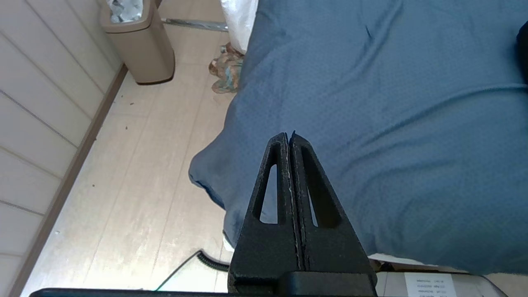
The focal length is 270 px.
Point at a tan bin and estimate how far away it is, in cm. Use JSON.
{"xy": [142, 45], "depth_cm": 114.4}
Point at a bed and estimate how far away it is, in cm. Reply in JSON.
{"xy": [392, 102], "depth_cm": 38.7}
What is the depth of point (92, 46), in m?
1.163
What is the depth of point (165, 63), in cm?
125.3
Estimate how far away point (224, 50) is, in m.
1.388
